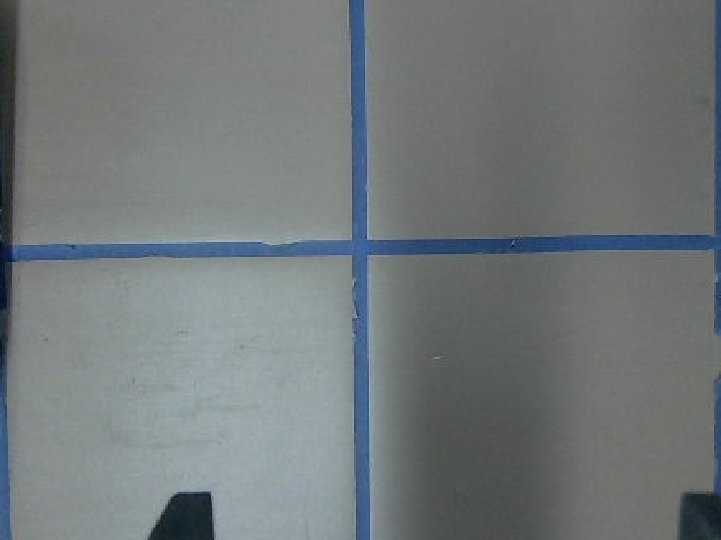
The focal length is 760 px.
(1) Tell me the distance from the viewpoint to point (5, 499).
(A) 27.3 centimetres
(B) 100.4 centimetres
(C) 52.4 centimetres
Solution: (C) 52.4 centimetres
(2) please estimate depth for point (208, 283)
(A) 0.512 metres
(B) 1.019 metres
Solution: (A) 0.512 metres
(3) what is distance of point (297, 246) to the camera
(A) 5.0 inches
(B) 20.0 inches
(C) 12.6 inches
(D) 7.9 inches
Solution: (B) 20.0 inches
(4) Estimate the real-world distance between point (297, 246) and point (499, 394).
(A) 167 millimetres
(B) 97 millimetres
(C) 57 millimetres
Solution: (A) 167 millimetres
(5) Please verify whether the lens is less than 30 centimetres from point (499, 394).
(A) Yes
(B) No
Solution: (B) No
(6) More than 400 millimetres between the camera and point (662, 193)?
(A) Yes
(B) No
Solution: (A) Yes
